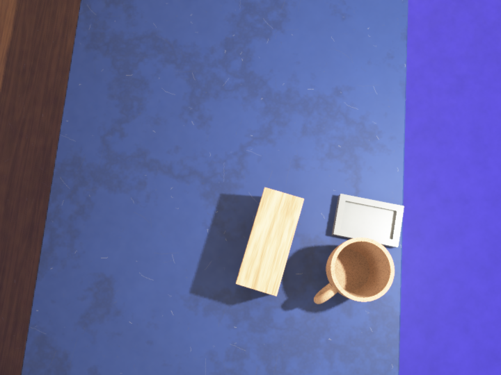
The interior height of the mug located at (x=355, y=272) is 3 inches.
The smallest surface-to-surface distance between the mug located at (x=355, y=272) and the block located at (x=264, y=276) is 2 inches.
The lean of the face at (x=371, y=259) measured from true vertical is 8 degrees.
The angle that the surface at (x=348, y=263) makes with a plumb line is 90 degrees.
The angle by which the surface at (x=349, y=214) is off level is 0 degrees.
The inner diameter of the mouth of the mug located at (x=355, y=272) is 3 inches.
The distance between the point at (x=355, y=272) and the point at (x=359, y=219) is 3 inches.
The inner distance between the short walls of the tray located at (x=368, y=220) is 3 inches.
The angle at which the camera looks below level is 80 degrees.
